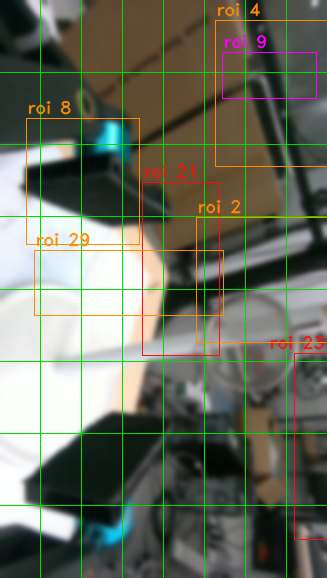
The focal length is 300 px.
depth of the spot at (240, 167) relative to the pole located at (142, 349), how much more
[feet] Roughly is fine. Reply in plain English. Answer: My estimate is 5 ft.
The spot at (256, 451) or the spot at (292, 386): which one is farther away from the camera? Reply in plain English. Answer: Farther: the spot at (292, 386)
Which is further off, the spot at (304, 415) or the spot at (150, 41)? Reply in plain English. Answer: The spot at (304, 415) sits farther back.
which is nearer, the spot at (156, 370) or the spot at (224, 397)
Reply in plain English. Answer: The closer one is the spot at (156, 370).
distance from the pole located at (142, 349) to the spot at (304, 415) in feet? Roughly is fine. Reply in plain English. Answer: approx 10 ft
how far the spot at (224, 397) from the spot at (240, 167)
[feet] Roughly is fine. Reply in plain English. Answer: That's roughly 6 ft.
